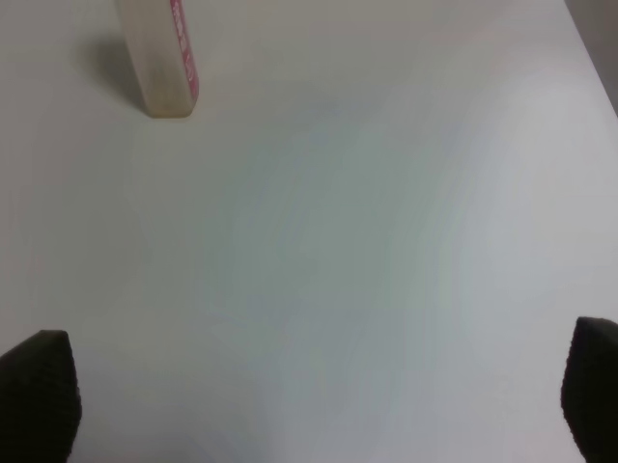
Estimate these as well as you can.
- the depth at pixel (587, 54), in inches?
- About 21.6 inches.
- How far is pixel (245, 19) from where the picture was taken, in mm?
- About 588 millimetres.
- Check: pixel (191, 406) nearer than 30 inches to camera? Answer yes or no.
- Yes.
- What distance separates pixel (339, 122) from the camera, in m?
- About 0.492 metres.
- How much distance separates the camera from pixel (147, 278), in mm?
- About 395 millimetres.
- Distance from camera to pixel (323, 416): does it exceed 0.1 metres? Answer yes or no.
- Yes.
